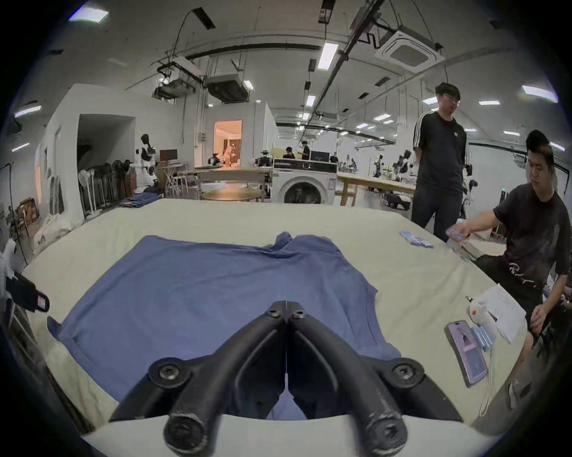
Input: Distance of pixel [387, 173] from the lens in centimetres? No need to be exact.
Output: That's 561 centimeters.
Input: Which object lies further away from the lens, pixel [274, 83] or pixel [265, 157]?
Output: Pixel [274, 83], it's more distant.
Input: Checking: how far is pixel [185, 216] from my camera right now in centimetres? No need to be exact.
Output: 70 centimeters, roughly.
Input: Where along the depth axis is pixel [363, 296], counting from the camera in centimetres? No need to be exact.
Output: Estimated at 31 centimeters.
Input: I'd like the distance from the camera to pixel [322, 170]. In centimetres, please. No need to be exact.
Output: The camera is 142 centimeters from pixel [322, 170].
